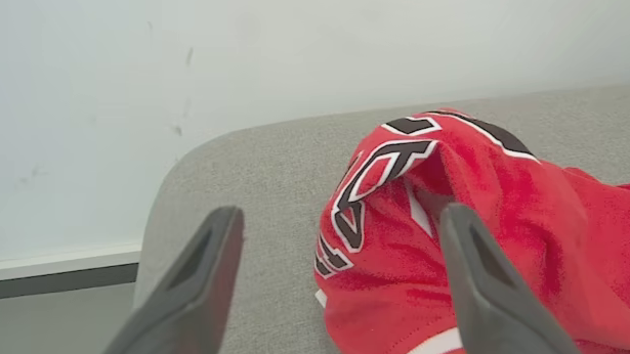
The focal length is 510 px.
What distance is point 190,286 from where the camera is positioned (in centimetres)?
9.3

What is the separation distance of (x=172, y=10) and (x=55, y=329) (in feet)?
1.450

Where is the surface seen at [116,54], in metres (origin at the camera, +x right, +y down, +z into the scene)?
(-0.212, -0.131, 0.565)

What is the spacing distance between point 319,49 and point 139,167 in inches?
10.78

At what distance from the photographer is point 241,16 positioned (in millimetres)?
543

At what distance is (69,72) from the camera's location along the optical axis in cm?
57.5

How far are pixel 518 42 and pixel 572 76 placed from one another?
9.0 centimetres

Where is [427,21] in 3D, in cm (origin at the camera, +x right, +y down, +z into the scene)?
(12.4, -17.0, 55.2)

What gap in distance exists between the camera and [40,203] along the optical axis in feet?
2.245

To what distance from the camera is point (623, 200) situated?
265 mm

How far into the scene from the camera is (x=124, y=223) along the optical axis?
70.8cm

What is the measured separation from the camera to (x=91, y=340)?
656mm

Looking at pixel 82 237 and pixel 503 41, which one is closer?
pixel 503 41

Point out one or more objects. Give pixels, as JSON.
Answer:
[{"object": "jersey", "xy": [529, 269]}]

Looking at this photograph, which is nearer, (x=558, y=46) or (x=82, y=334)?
(x=558, y=46)

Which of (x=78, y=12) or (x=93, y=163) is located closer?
(x=78, y=12)

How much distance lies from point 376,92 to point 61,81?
0.352 meters

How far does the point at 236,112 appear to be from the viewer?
61.2cm
